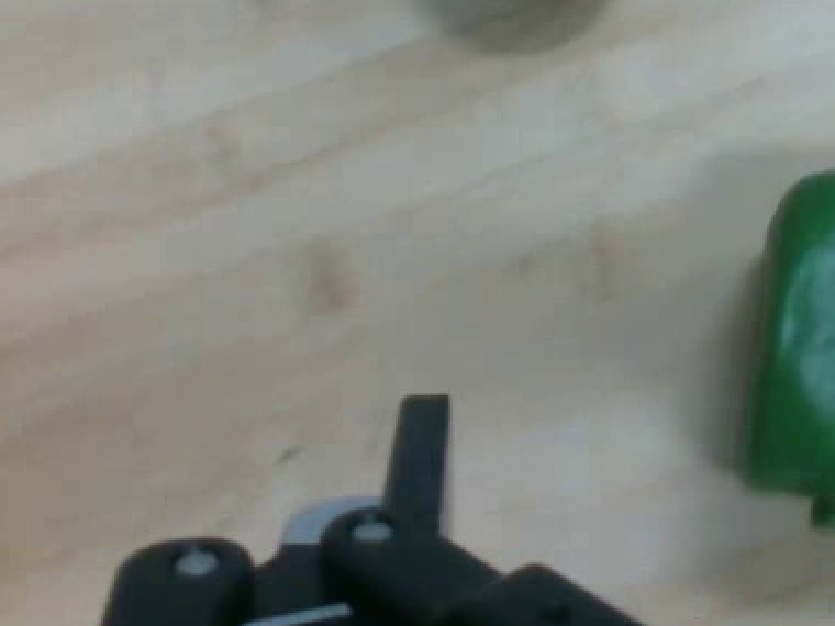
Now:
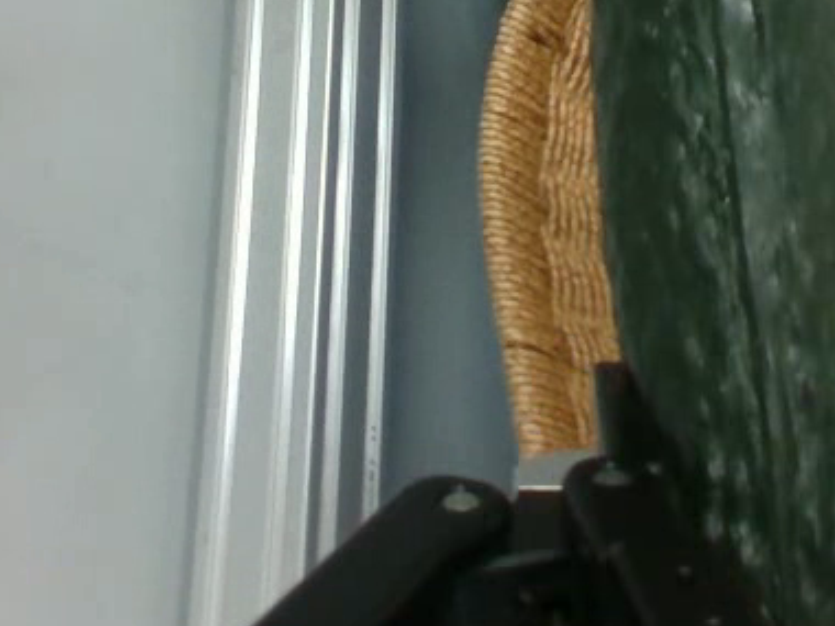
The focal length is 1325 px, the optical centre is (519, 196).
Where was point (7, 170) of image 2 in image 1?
out of view
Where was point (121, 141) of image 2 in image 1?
out of view
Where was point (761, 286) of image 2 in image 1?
out of view
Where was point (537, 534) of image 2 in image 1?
moved
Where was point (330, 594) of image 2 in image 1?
on the gripper
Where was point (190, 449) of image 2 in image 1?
out of view
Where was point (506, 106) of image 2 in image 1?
out of view
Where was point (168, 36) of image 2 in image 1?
out of view
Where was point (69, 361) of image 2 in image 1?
out of view
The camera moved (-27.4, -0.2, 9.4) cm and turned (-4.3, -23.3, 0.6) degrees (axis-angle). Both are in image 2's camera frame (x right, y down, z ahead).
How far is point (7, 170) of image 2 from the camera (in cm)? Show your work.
Match in image 1: out of view, so can't triangulate
Estimated depth ≈ 50.5 cm
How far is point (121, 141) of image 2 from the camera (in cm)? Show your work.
Match in image 1: out of view, so can't triangulate
Estimated depth ≈ 55.2 cm
